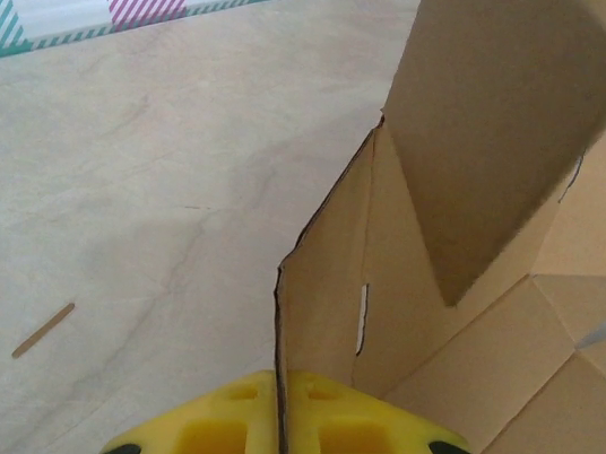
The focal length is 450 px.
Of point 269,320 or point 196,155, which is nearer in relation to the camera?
point 269,320

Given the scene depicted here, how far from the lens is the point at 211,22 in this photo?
0.478m

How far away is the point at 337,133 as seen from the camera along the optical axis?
14.79 inches

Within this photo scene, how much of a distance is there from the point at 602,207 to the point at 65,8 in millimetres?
490

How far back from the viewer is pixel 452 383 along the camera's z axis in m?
0.231

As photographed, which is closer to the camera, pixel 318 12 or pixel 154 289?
pixel 154 289

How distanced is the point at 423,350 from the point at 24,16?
46.7cm

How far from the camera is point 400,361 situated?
8.15 inches

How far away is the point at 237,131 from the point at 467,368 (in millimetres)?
242

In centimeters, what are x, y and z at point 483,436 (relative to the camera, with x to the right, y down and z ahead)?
(8.9, 10.4, 22.2)

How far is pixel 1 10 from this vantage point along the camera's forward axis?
1.317 feet

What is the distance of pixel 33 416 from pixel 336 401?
0.200 m

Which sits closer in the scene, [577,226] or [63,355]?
[63,355]

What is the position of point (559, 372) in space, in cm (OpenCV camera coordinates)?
(14.1, 8.0, 25.1)

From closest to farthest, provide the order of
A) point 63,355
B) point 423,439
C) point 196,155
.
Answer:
point 423,439 < point 63,355 < point 196,155

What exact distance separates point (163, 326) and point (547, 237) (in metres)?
0.224

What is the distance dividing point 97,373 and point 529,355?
0.235 meters

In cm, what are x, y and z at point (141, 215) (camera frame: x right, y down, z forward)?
(-10.9, -0.8, 29.6)

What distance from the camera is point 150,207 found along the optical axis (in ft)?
0.987

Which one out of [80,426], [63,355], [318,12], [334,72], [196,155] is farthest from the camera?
[318,12]

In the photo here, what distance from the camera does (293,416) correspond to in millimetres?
71

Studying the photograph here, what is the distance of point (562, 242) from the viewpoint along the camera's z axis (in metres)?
0.265

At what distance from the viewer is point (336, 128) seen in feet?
1.247
